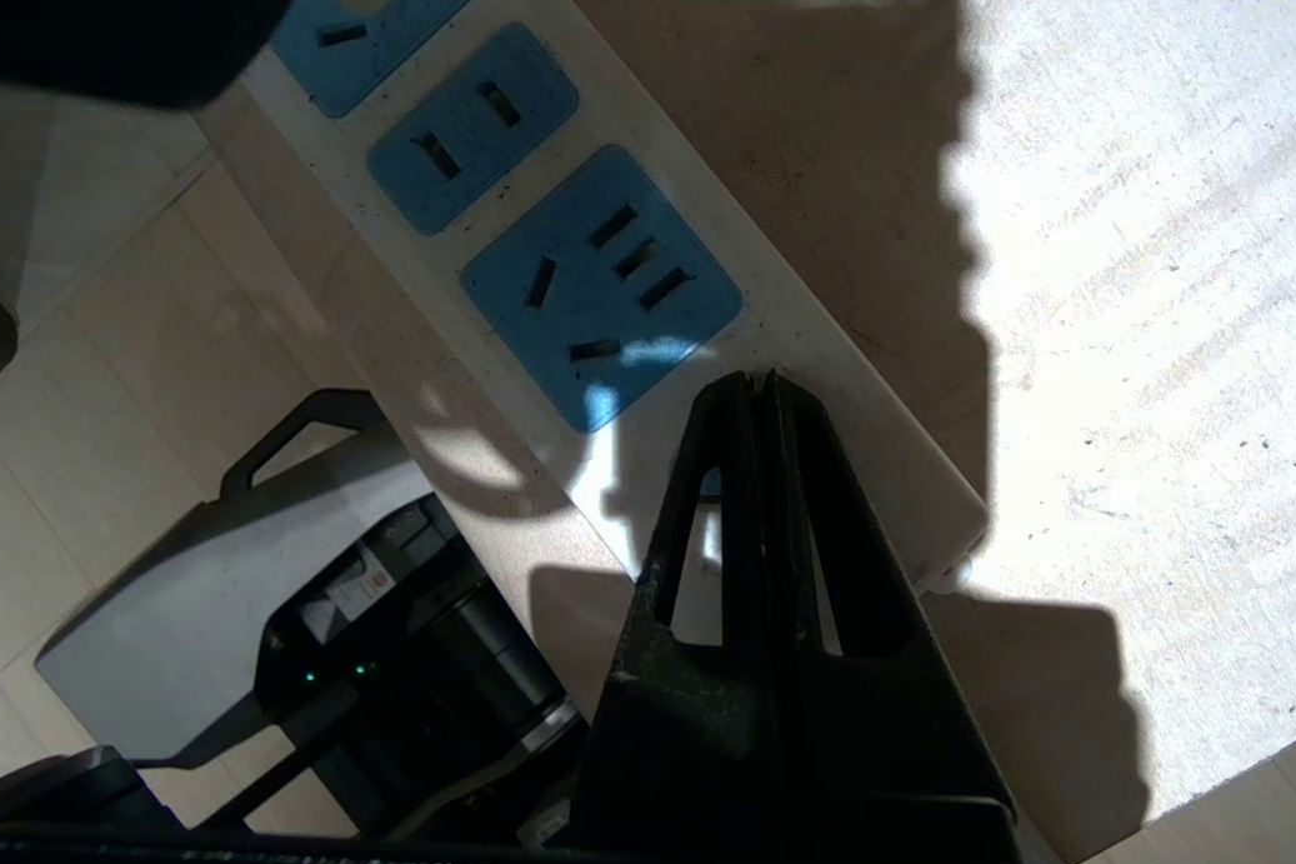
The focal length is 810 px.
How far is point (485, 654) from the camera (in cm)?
65.6
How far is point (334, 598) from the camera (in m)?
0.681
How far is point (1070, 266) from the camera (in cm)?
13.4
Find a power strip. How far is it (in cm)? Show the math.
Location: (599, 281)
Edge pixels: (493, 399), (733, 201)
Apparent size = √((733 - 493)² + (399 - 201)²) = 311 px
Physical size ≈ 5.5 cm
Depth = focal length × physical size / apparent size = 810 × 5.5 / 311 = 14.3 cm
